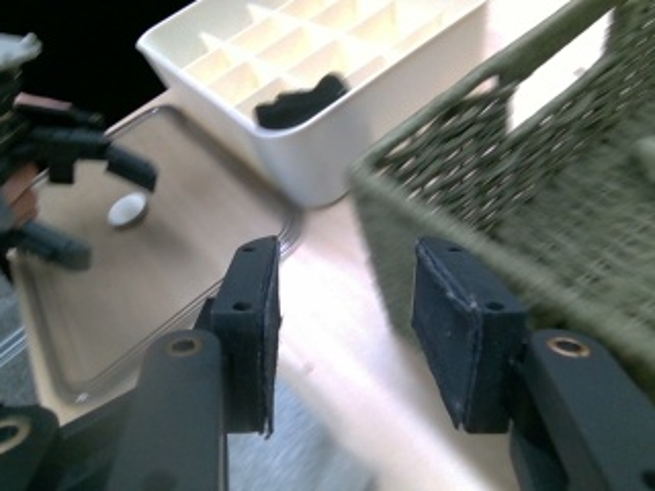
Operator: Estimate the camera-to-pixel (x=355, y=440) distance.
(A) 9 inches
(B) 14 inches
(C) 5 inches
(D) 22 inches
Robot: A
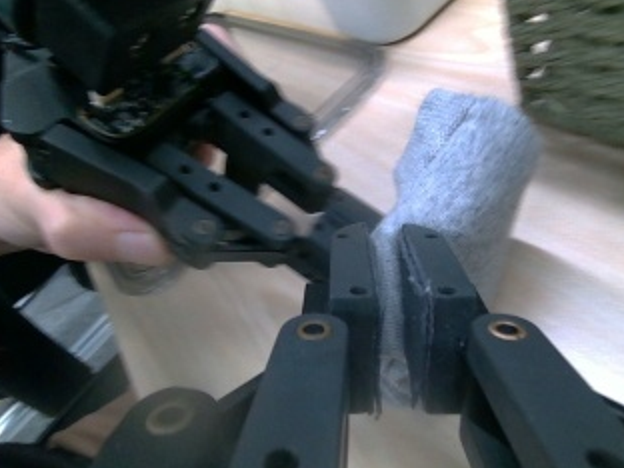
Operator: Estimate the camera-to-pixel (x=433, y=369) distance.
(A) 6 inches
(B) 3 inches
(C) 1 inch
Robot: B
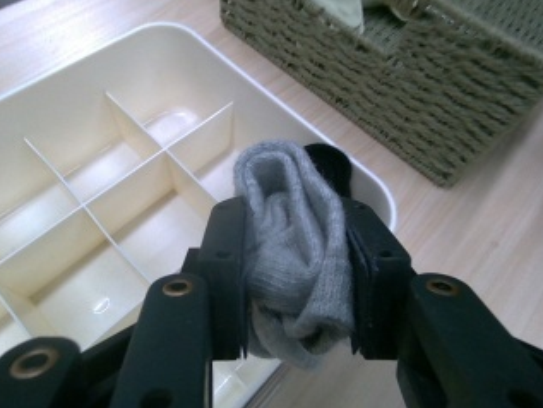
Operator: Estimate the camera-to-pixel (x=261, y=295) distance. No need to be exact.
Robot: 4 inches
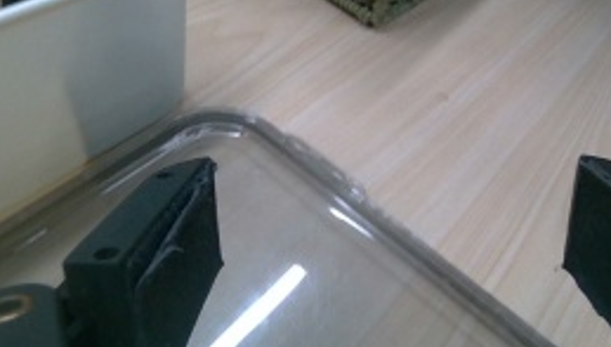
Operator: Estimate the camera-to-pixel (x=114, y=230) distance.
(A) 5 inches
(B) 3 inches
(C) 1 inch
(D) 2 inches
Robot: B
